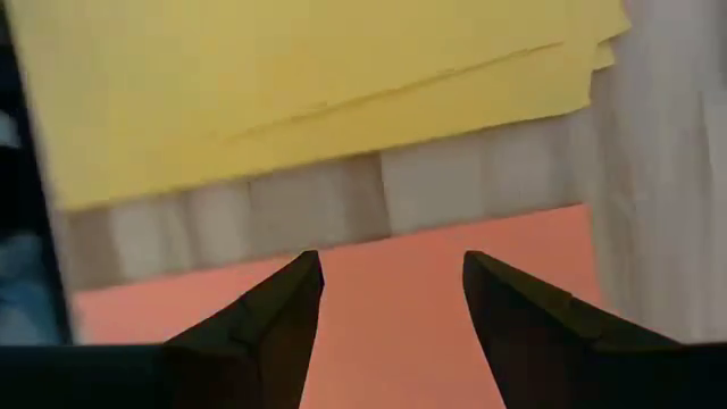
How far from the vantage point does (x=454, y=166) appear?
17.0 cm

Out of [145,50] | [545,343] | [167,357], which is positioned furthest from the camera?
[145,50]

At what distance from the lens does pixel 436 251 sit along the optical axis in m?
0.175

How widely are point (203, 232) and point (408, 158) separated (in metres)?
0.121

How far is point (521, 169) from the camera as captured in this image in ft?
0.535

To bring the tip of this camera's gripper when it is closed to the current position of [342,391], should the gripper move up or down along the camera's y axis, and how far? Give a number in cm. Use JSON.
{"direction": "down", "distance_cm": 7.9}

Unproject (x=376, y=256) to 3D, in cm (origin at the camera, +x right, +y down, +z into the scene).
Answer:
(0.7, 2.5, 18.2)

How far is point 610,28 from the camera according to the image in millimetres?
149

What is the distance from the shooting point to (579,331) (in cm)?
6.1

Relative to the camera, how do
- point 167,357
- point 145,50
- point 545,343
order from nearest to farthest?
point 167,357
point 545,343
point 145,50

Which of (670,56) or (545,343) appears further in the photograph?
(670,56)

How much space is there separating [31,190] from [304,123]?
19.1 cm

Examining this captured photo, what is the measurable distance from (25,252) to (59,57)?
0.127 m

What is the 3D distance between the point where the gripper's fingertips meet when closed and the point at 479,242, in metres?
0.075

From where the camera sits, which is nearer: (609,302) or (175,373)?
(175,373)

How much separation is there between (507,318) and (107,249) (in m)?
0.236

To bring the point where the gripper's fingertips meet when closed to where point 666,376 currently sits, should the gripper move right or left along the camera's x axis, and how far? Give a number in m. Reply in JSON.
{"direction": "right", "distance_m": 0.026}

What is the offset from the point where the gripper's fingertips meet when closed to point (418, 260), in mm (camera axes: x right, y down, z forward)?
(17, 8, 68)

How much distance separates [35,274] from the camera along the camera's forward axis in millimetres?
238

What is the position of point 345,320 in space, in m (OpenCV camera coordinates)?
(-0.008, 0.059, 0.189)

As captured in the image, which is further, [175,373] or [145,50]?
[145,50]

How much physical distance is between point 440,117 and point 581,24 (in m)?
0.068

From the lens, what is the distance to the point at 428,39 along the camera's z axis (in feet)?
0.544

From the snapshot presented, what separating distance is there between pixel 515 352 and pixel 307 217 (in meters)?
0.132

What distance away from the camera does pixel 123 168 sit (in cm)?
21.4

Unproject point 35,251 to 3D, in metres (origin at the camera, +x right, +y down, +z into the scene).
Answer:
(-0.212, 0.030, 0.236)

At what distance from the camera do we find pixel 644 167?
0.497 ft
